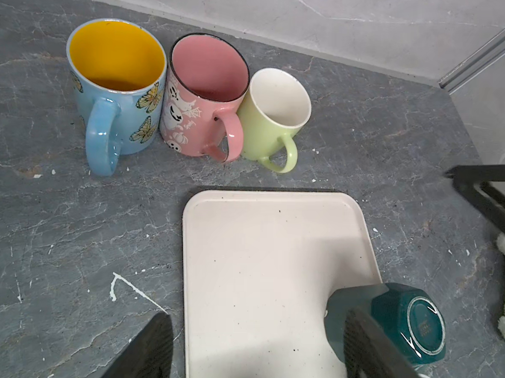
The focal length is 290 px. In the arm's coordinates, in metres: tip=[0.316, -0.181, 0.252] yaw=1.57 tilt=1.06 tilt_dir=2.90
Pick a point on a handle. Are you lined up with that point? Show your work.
Handle: at (102, 150)
Where the gripper would land if lowered straight down: (165, 346)
Error right in the picture ≈ -0.089 m
Error up in the picture ≈ 0.140 m
Picture right, in the arm's axes = (cos(yaw), sin(yaw)) = (cos(1.57), sin(1.57)) = (0.001, 1.000)
Picture up, in the arm's axes = (-sin(yaw), cos(yaw)) = (-1.000, 0.001)
Move = error right × picture right + error up × picture up = -0.089 × (0.001, 1.000) + 0.140 × (-1.000, 0.001) = (-0.140, -0.089) m
New position = tip + move = (0.316, -0.181) + (-0.140, -0.089) = (0.176, -0.270) m
Length of the move = √((-0.140)² + (-0.089)²) = 0.166 m
Lined up (within 0.02 m)? 0.166 ≥ 0.02, so no
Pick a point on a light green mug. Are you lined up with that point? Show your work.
Light green mug: at (275, 107)
Where the gripper would land if lowered straight down: (165, 346)
Error right in the picture ≈ 0.093 m
Error up in the picture ≈ 0.263 m
Picture right, in the arm's axes = (cos(yaw), sin(yaw)) = (cos(1.57), sin(1.57)) = (0.001, 1.000)
Picture up, in the arm's axes = (-sin(yaw), cos(yaw)) = (-1.000, 0.001)
Move = error right × picture right + error up × picture up = 0.093 × (0.001, 1.000) + 0.263 × (-1.000, 0.001) = (-0.263, 0.093) m
New position = tip + move = (0.316, -0.181) + (-0.263, 0.093) = (0.053, -0.088) m
Length of the move = √((-0.263)² + 0.093²) = 0.279 m
Lined up (within 0.02 m)? 0.279 ≥ 0.02, so no
